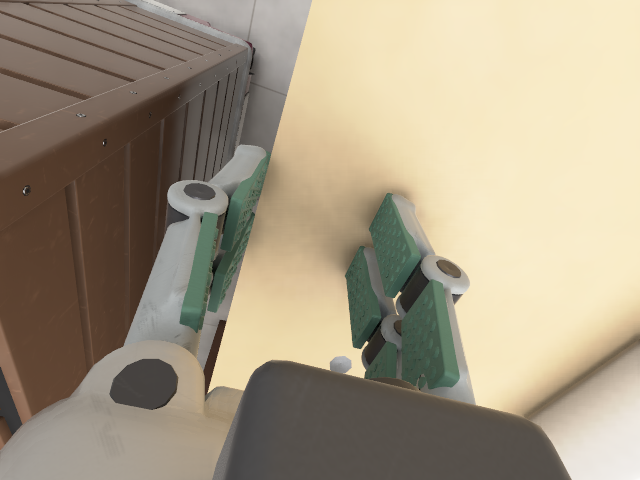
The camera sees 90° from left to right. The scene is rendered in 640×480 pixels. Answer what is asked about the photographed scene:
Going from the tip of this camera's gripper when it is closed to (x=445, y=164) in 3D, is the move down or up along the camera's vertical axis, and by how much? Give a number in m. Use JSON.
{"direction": "up", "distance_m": 0.032}

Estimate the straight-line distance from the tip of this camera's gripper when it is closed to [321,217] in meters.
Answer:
0.017

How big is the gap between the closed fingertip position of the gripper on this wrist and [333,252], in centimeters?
2.7

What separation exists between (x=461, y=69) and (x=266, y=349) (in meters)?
0.179

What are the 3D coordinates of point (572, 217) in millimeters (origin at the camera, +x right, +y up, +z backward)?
(117, 10, -149)

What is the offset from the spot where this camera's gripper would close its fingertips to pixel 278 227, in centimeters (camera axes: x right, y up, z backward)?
(-1.6, 0.6, -1.6)

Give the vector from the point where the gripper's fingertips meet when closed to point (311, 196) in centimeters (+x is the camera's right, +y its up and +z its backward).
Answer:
(0.0, 1.9, -0.6)

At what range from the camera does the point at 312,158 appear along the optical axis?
13.2 centimetres

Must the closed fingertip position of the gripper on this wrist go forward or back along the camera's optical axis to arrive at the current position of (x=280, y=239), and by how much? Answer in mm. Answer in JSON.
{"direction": "forward", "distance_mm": 20}

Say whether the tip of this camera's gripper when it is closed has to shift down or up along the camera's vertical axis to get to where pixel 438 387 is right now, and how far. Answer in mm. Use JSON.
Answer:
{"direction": "down", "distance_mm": 32}

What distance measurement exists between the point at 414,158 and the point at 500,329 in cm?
12.8

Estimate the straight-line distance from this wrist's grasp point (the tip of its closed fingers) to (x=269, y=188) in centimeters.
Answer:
2.9

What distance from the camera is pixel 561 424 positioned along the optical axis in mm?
226

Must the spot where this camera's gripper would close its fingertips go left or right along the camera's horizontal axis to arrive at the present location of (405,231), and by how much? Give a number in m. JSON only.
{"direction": "right", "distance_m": 0.034}

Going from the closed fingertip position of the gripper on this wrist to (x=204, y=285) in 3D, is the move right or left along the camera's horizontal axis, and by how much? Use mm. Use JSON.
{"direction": "left", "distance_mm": 19}

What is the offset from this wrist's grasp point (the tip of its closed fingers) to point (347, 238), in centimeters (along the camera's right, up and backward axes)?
(1.7, 0.1, -1.9)

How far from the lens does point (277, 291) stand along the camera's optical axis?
176 mm

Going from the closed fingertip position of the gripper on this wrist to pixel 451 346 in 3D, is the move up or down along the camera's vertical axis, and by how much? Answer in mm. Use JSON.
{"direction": "down", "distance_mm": 24}

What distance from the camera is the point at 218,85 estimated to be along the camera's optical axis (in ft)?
1.771
